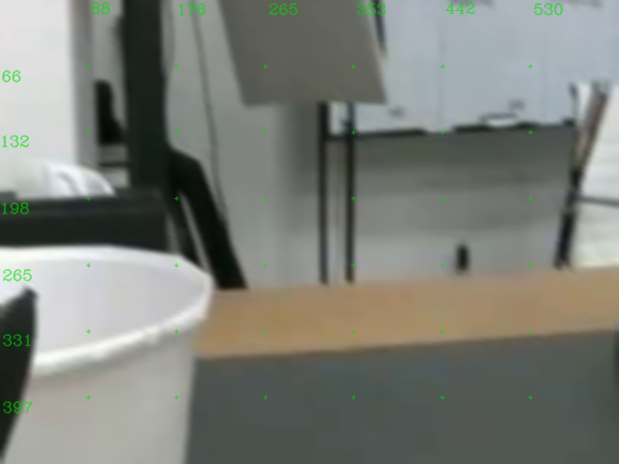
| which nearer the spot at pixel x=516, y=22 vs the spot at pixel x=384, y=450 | The spot at pixel x=384, y=450. |
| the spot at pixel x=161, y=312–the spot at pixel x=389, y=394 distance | 19cm. |
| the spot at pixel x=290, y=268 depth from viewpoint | 320cm. |
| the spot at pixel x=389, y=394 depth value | 56cm. |
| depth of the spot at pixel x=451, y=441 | 49cm. |
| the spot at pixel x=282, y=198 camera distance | 316cm. |
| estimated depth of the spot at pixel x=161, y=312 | 45cm. |
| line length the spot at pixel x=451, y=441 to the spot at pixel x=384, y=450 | 5cm. |
